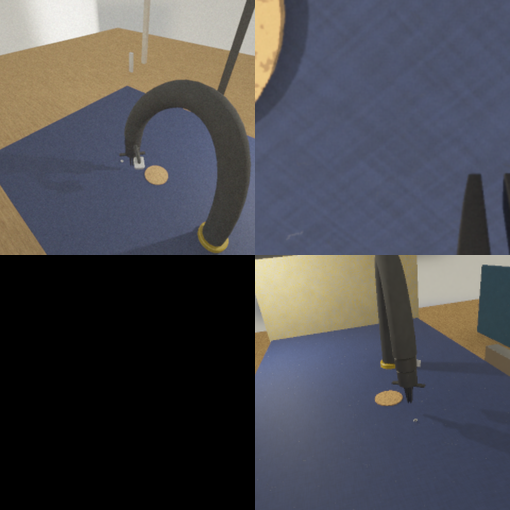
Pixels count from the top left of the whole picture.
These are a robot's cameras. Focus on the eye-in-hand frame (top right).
> How far is the spot at pixel column 500, row 166 from where the picture was taken?
1) 6 inches
2) 3 inches
1
> what is distance of the spot at pixel column 345, row 159 to the camera
1) 6 inches
2) 11 inches
1
> Where along the depth axis is the spot at pixel column 367, row 64, counting from the camera?
1) 5 inches
2) 3 inches
1
> am i right that the spot at pixel column 474, row 61 is further from camera than the spot at pixel column 265, row 150
1) No
2) Yes
1
